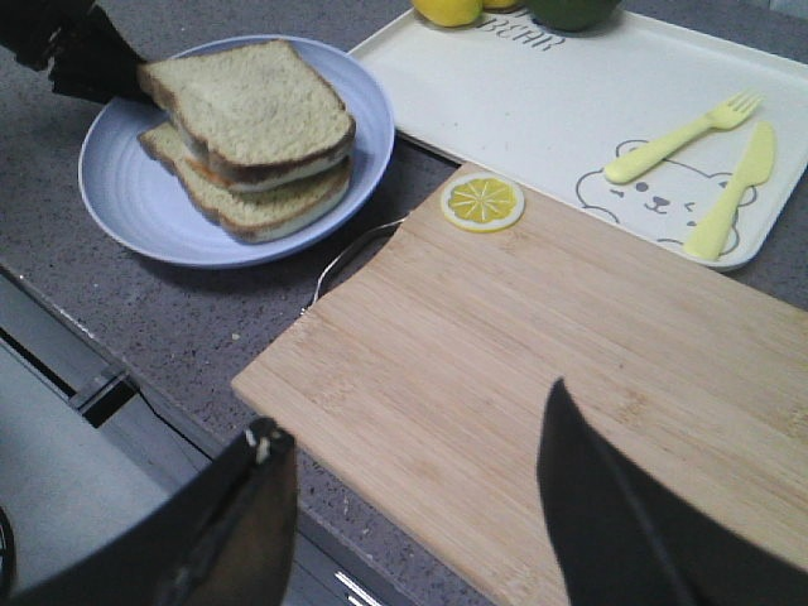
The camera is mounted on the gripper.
**Question:** Locate the bread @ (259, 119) relative to the gripper fingertips. Express the answer as x, y, z in m on the camera axes x right, y down, z forward.
**Answer:** (-0.102, -0.151, 0.322)

